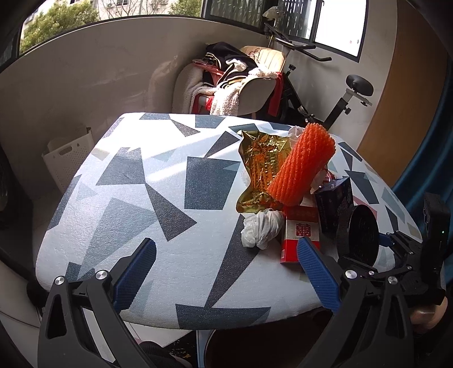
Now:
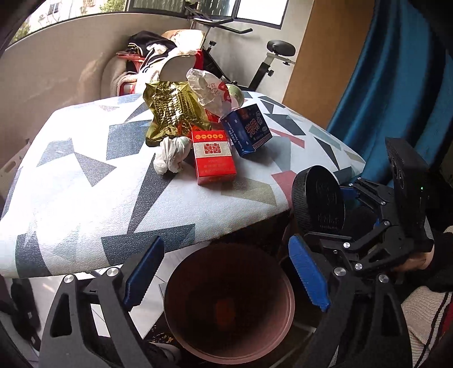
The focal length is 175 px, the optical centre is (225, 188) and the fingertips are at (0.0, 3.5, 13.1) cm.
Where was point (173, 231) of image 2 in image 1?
[250, 311]
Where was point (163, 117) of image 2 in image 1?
[259, 180]
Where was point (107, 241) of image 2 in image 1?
[181, 309]
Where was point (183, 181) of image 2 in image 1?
[267, 258]
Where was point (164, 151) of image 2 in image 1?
[257, 228]
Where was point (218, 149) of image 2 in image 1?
[308, 232]
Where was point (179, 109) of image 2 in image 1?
[276, 174]
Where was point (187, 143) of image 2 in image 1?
[281, 221]
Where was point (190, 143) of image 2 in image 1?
[283, 220]
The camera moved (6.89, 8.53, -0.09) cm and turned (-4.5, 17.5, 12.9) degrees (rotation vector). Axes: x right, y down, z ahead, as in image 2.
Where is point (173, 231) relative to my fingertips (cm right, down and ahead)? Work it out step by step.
Match in image 1: (250, 311)
Lens distortion: too large to triangulate
Estimated depth: about 19.7 cm
Right of the camera: about -6.2 cm
Down from the camera: about 5.1 cm
Offset = (right, down, depth) - fingertips = (-6.2, 5.1, 19.7) - (0.0, 3.5, 13.1) = (-6.2, 1.6, 6.6) cm
Between the fingers? no
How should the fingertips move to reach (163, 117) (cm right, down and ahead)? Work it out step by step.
Match in image 1: (259, 180)
Lens distortion: too large to triangulate
Estimated depth: about 26.4 cm
Right of the camera: about -10.4 cm
Down from the camera: about -12.0 cm
Offset = (right, down, depth) - fingertips = (-10.4, -12.0, 26.4) - (0.0, 3.5, 13.1) = (-10.4, -15.5, 13.3) cm
Between the fingers? no
